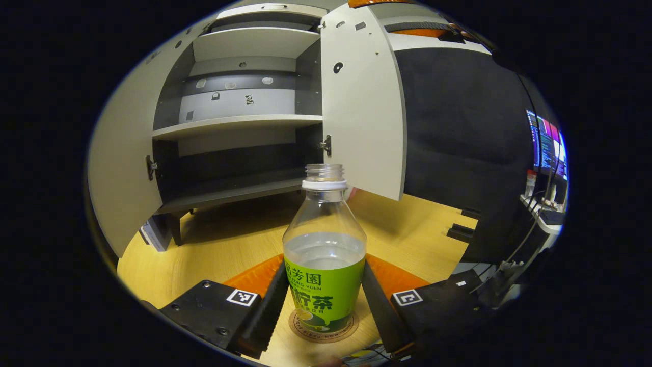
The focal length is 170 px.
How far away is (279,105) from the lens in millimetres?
584

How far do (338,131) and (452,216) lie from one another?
451 mm

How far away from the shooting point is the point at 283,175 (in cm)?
50.9

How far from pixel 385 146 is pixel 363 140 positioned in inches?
2.13

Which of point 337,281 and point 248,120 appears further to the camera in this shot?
point 248,120

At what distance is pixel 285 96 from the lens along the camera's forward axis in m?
0.58

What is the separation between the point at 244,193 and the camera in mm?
347

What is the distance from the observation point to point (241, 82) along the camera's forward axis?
0.46 m

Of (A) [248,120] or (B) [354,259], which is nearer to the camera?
(B) [354,259]

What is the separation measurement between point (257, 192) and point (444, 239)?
46.6 centimetres

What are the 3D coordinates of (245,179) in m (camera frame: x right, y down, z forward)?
(-0.256, -0.024, 0.478)

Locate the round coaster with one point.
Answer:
[324, 337]

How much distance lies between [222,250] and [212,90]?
0.63 meters

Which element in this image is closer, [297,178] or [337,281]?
[337,281]

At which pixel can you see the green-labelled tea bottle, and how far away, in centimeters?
(324, 255), 9.1 centimeters

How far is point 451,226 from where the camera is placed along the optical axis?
341mm

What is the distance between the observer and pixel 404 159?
22.9 cm

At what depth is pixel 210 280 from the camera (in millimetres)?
191

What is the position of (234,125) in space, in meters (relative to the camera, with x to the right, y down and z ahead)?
(-0.226, -0.171, 0.333)
